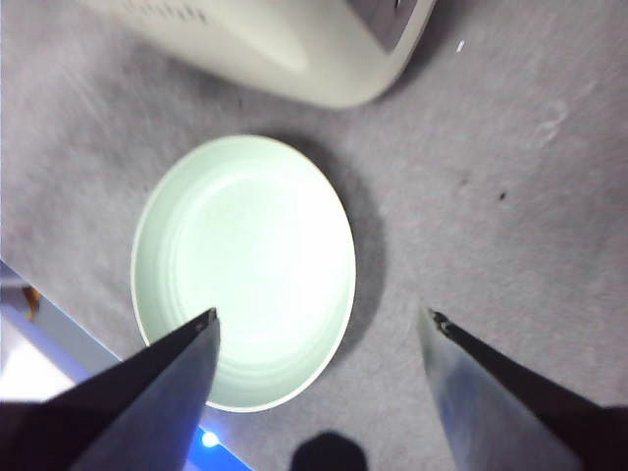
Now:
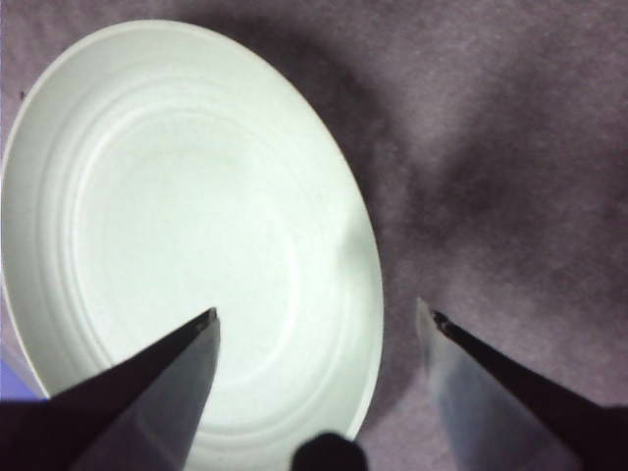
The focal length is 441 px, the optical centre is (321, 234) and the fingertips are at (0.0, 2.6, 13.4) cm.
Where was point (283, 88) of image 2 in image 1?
[313, 169]
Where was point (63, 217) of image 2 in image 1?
[170, 252]
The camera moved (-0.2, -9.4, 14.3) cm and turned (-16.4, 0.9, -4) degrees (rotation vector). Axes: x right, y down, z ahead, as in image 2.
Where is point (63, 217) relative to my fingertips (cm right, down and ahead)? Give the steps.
In image 1: (170, 252)
Lens distortion: small
Without the rotation = (170, 252) rotated by (16.4, -0.9, 4) degrees = (161, 112)
Shift in y = 112 - 217 = -105 px
Pixels from centre = 112 - 234 = -122 px
Depth = (focal length · move down - pixels from centre · move ahead) / shift = (441 · (-9.4) - (-122) · 14.3) / (-105) = (-4145.4 - (-1744.6)) / (-105) = -2400.8 / (-105) = 22.9 cm
Right of the camera = (x - centre x) · depth / focal length = (63 - 321) · 22.9 / 441 = -13.4 cm
Down from the camera = (y - centre y) · depth / focal length = (217 - 234) · 22.9 / 441 = -0.9 cm
Offset = (right, down, depth) - fingertips = (-13.4, -0.9, 22.9) - (0.0, 2.6, 13.4) = (-13.4, -3.5, 9.5) cm
Between the fingers? no
